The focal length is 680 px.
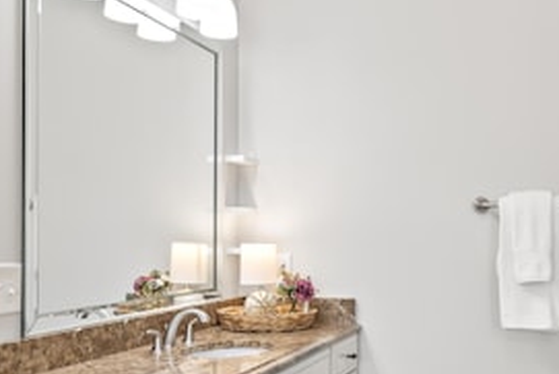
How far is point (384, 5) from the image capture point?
2744 millimetres

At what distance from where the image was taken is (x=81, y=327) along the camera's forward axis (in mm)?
1943

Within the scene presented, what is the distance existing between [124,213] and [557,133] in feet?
5.01

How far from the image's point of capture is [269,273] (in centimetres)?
270

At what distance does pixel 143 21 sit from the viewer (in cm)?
233

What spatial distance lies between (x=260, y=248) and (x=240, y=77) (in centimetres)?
72

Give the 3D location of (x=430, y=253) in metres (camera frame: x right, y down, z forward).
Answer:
(0.58, 0.25, 2.59)

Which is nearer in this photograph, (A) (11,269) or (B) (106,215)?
(A) (11,269)

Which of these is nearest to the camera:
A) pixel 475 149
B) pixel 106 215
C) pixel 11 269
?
pixel 11 269

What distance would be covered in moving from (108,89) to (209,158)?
0.60 meters

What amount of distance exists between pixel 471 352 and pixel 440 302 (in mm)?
225

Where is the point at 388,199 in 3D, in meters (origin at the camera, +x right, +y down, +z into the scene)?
(0.43, 0.05, 2.66)

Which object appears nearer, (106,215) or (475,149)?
(106,215)

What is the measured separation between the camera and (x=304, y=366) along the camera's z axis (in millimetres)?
2108

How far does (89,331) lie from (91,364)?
0.10 meters

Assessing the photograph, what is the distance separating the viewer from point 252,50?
2934 millimetres

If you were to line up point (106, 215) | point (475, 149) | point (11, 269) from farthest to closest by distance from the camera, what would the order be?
point (475, 149) > point (106, 215) > point (11, 269)

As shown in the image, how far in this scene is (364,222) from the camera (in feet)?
8.84

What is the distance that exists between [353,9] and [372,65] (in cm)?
24

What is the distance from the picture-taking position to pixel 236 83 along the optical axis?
2.91m

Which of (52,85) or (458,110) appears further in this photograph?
(458,110)

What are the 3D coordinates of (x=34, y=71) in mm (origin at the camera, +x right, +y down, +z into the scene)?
(-576, -271, 1872)

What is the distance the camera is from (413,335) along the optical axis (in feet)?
8.47
